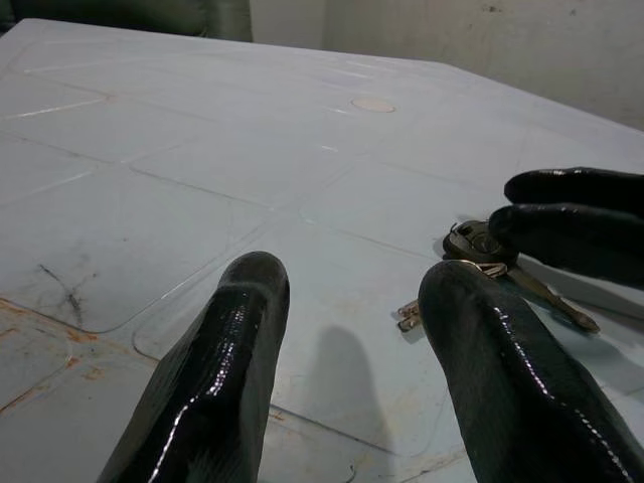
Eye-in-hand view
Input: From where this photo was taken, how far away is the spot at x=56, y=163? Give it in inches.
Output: 9.6 inches.
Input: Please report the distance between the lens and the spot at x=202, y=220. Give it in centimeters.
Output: 21.2 centimeters.
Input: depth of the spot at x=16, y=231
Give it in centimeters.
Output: 18.2 centimeters.
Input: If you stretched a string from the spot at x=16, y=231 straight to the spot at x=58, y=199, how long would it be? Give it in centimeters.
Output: 3.3 centimeters.
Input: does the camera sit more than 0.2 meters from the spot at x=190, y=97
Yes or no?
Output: Yes.
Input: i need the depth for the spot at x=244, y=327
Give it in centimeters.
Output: 6.7 centimeters.
